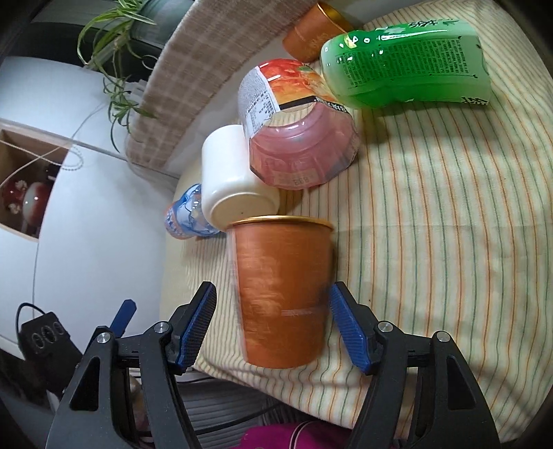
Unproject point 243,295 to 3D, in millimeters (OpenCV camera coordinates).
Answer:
(-17, 38, 117)

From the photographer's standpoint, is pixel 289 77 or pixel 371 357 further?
pixel 289 77

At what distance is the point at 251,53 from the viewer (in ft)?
0.79

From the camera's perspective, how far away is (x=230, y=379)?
215mm

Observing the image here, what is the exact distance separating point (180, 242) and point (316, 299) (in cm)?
36.1

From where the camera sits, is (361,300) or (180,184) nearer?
(361,300)

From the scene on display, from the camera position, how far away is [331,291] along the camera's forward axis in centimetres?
11.1

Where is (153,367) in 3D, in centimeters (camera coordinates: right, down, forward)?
(-3.7, 4.3, 4.8)

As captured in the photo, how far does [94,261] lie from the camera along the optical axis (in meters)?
0.41

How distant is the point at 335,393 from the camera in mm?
108

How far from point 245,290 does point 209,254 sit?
190 mm

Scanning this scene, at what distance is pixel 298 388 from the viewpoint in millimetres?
130

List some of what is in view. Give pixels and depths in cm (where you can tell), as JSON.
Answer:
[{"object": "pink-based jar", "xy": [297, 127], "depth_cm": 11.4}, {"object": "green bottle", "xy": [408, 58]}]

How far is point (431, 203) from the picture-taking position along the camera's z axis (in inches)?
3.95

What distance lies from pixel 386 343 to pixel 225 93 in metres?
0.41

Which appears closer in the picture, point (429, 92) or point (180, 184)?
point (429, 92)

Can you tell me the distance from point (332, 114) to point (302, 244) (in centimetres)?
7.9

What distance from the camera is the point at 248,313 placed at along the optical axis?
114 millimetres
